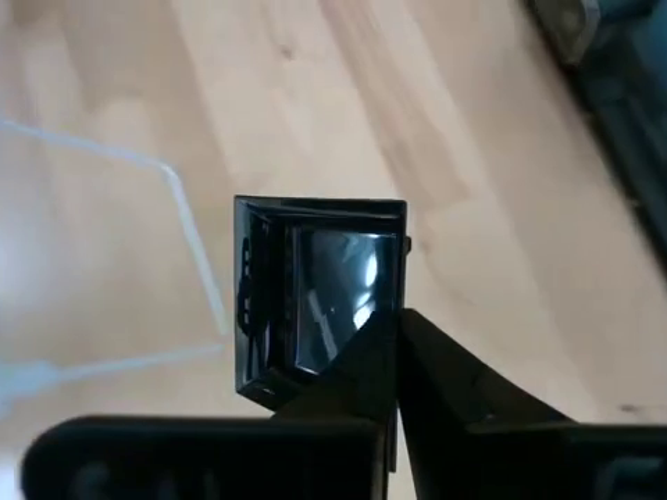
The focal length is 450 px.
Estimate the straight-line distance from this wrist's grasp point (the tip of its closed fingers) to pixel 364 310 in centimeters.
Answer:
1.7

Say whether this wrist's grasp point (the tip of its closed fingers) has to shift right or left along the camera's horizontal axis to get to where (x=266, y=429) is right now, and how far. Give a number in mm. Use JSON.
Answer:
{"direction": "left", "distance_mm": 20}

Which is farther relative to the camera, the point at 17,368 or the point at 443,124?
the point at 17,368

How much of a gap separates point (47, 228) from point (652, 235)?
39.3 centimetres

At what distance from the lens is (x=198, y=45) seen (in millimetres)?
306

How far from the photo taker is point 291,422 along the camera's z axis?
0.04 metres

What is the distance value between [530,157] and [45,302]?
0.35m

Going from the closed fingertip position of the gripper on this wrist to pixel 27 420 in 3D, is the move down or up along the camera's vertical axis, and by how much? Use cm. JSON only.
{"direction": "down", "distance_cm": 10.7}

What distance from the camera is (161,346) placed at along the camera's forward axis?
11.83 inches

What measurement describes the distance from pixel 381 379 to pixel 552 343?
0.587 ft

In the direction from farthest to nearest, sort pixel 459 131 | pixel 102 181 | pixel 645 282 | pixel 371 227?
pixel 102 181, pixel 459 131, pixel 645 282, pixel 371 227

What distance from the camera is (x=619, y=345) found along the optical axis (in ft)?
0.68

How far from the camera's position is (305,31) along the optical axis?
277mm

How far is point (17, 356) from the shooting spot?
0.35 m

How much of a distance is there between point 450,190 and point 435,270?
43 millimetres

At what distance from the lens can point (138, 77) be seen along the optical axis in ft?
1.06

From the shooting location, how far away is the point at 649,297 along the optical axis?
0.666ft

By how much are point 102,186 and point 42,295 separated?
0.10 m

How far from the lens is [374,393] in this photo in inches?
2.58

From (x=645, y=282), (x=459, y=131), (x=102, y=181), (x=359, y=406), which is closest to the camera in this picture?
(x=359, y=406)

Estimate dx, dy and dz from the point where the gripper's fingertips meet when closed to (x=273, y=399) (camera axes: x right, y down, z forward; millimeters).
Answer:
(-32, 22, 19)

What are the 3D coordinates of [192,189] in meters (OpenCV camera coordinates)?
(-0.092, -0.040, 0.300)

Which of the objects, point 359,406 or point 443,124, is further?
point 443,124

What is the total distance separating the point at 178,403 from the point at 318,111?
20.5cm

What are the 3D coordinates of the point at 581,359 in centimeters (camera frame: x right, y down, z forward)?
(12.0, 5.3, 21.1)

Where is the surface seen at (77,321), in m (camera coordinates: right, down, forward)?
(-0.185, 0.052, 0.330)

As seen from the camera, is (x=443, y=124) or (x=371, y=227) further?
(x=443, y=124)
